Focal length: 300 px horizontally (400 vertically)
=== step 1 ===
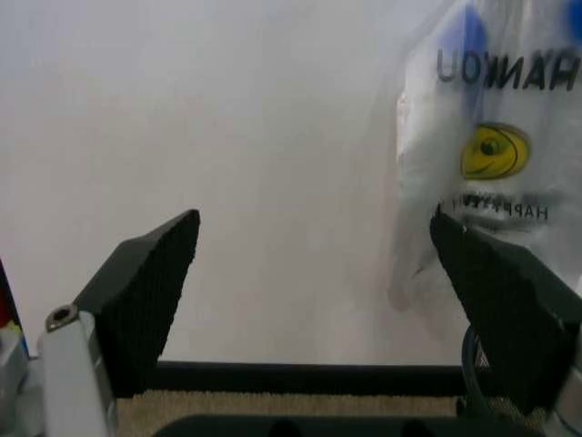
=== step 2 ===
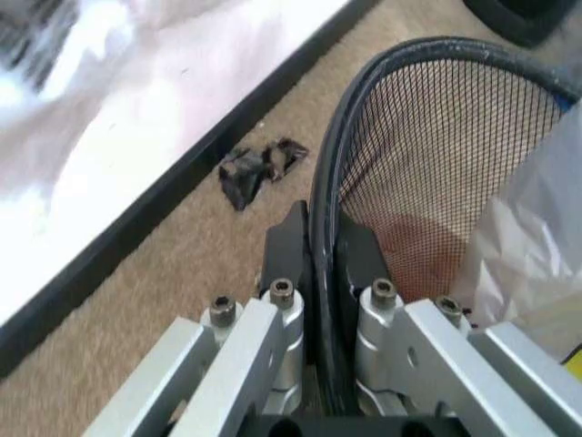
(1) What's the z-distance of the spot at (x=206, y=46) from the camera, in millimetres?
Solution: 242 millimeters.
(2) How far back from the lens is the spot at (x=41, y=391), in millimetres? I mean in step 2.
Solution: 285 millimeters.
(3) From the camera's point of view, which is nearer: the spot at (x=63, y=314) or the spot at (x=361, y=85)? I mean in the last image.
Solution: The spot at (x=361, y=85).
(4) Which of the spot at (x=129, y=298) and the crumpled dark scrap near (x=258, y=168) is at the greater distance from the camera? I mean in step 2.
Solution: The crumpled dark scrap near (x=258, y=168).
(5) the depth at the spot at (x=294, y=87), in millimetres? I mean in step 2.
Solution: 443 millimeters.
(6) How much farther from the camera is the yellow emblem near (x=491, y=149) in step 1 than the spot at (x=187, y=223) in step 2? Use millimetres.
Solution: 58 millimeters.
